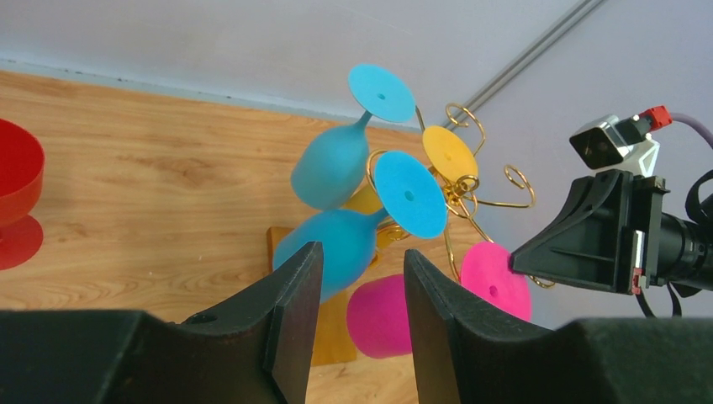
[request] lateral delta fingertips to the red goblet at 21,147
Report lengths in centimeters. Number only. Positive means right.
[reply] -30.4
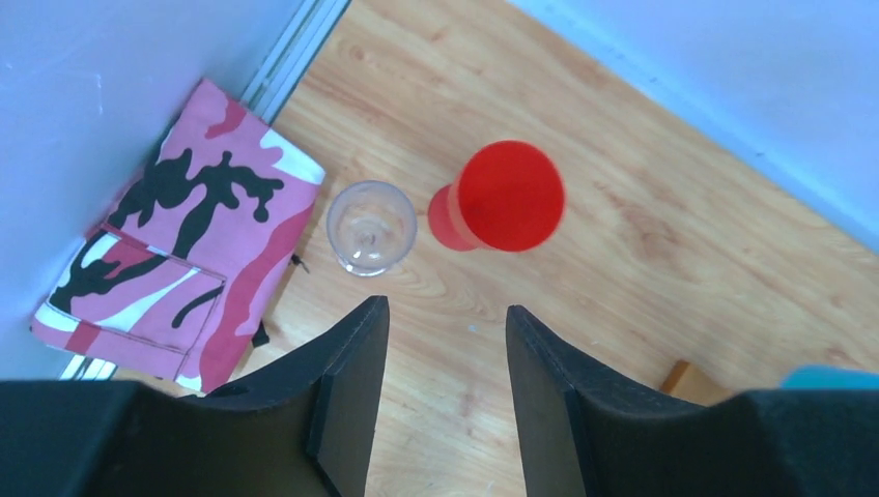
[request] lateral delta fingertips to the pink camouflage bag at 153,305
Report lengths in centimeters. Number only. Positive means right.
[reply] -24.7
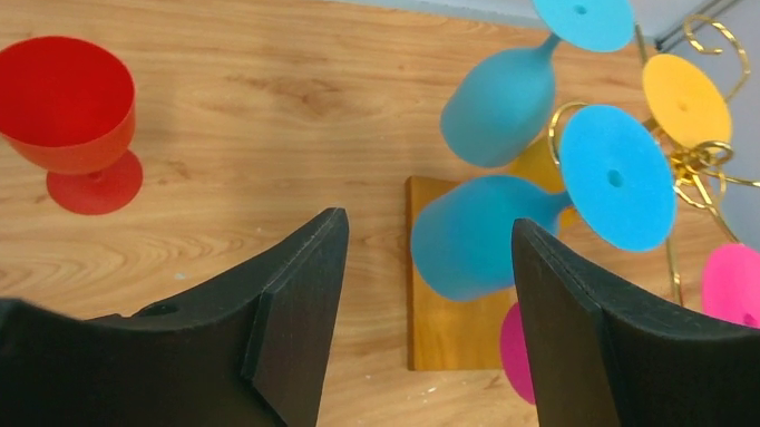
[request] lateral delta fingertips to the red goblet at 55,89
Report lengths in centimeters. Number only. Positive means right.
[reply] -27.5
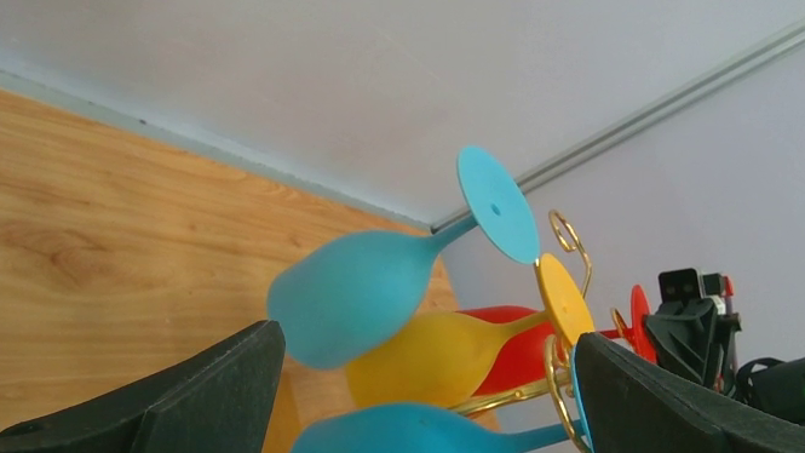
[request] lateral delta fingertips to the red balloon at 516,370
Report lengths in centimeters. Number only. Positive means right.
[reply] 6.5
